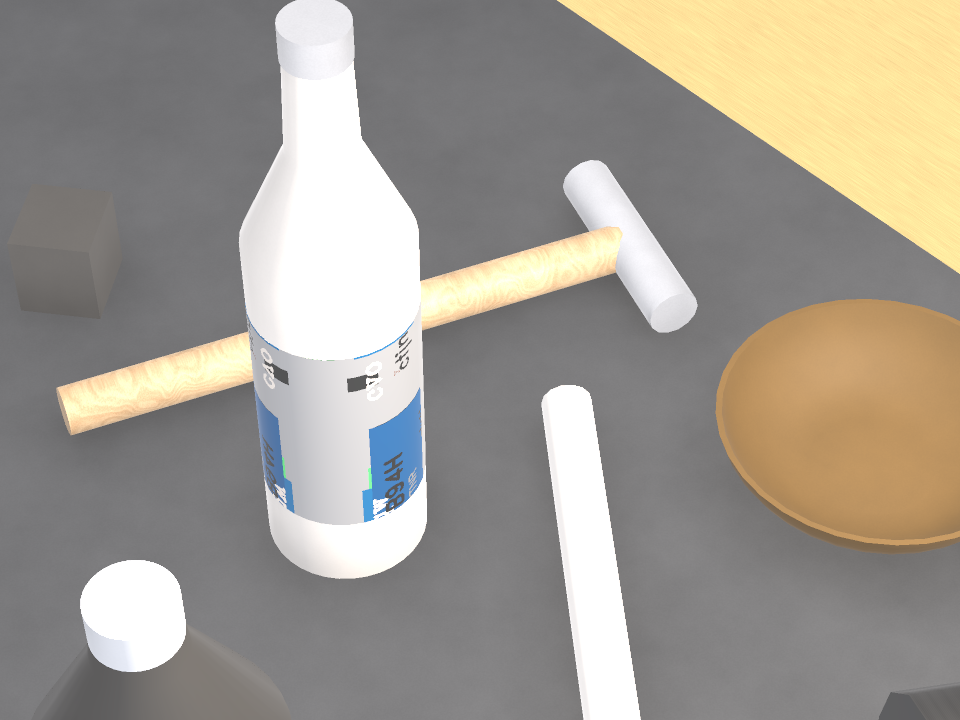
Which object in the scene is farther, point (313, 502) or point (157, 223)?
point (157, 223)

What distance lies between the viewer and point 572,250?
3.947 feet

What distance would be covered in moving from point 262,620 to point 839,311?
1.072 ft

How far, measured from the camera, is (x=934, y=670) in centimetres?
105.1

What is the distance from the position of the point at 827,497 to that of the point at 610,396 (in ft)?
0.404

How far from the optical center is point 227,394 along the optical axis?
1.168 metres

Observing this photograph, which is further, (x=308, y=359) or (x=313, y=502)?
(x=313, y=502)

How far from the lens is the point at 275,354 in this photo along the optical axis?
3.241 ft

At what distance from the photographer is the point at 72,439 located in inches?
45.20

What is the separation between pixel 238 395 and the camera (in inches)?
45.98

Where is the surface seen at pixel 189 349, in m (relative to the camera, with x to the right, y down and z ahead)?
(-0.145, -0.005, 1.157)

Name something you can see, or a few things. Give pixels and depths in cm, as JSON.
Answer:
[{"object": "hammer", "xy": [441, 304], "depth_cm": 118.3}]

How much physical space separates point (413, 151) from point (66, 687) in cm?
62.0

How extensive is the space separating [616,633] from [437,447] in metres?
0.156

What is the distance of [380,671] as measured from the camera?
1.052 meters

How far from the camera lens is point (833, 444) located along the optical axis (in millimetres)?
1139

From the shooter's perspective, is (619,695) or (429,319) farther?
(429,319)

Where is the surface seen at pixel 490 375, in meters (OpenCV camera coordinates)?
(0.005, 0.008, 1.177)
